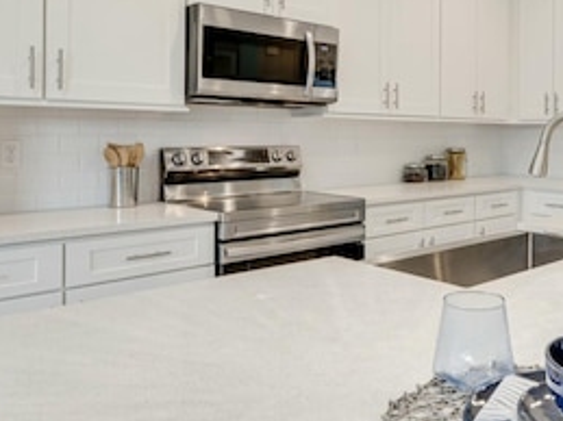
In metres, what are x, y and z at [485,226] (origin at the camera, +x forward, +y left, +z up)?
(3.77, -1.32, -0.11)

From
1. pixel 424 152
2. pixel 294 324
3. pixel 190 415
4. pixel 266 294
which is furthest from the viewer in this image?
pixel 424 152

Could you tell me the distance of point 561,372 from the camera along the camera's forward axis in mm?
601

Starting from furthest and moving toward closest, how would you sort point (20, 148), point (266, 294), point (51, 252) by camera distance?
point (20, 148) > point (51, 252) > point (266, 294)

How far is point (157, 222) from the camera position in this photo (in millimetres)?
2521

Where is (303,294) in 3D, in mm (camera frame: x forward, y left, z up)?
(1369, -61, -175)

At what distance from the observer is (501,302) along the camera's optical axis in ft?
2.58

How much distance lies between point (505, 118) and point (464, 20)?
2.63 ft

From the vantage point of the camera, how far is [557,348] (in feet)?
2.30

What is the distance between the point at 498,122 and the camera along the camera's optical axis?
4.12m

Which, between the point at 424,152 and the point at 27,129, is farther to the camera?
the point at 424,152

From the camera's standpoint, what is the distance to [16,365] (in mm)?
1066

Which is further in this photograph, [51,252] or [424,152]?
[424,152]

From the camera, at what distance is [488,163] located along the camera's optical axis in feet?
15.1

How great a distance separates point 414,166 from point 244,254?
1855mm

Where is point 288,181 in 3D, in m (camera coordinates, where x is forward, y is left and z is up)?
(3.50, -0.07, 0.18)

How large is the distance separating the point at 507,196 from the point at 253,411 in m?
3.43

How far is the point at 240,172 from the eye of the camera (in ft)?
10.9

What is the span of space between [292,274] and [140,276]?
112 cm

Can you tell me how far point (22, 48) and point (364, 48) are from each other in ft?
5.67

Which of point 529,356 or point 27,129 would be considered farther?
point 27,129

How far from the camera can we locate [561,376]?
0.60 m

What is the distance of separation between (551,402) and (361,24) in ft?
9.94
